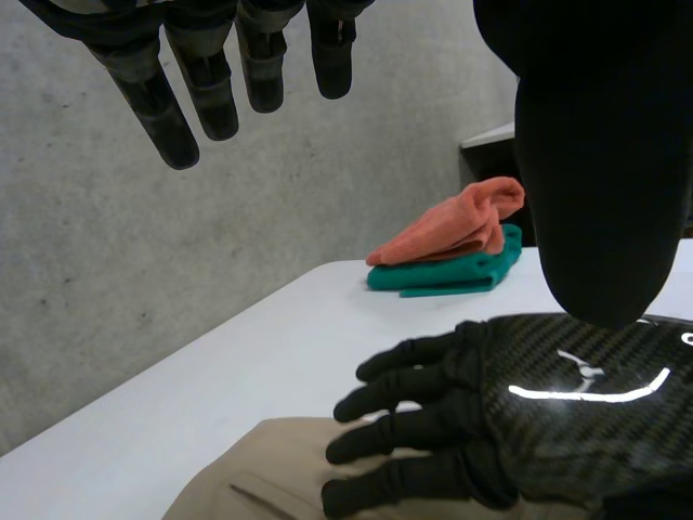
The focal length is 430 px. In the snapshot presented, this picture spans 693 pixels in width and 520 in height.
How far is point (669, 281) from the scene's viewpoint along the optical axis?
495mm

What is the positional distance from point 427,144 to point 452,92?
35.5 cm

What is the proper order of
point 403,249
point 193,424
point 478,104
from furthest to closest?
point 478,104
point 403,249
point 193,424

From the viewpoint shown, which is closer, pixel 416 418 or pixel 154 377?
pixel 416 418

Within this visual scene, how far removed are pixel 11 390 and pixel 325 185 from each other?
707 millimetres

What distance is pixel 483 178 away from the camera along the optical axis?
6.204 ft

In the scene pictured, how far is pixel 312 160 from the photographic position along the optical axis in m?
0.983

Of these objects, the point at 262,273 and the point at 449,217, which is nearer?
the point at 449,217

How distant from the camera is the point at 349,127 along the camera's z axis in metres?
1.107

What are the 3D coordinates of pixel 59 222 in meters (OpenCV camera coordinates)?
(-0.386, -0.055, 0.564)

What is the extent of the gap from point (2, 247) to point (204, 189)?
0.309m

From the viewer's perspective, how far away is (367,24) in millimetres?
1197

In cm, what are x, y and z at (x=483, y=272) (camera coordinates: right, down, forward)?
(18.7, 1.2, 58.5)

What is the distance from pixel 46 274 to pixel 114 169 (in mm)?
178

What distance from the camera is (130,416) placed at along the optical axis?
0.512m

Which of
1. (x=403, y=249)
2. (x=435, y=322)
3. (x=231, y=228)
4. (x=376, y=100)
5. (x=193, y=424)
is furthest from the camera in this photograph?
(x=376, y=100)

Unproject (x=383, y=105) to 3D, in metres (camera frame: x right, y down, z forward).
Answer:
(0.107, -0.467, 1.253)

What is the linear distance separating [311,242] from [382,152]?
0.425 m

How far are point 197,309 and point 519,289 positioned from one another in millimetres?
515

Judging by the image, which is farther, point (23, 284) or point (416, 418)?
point (23, 284)

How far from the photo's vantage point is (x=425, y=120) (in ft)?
4.805

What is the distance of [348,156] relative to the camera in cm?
109.8

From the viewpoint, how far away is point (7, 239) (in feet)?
1.700
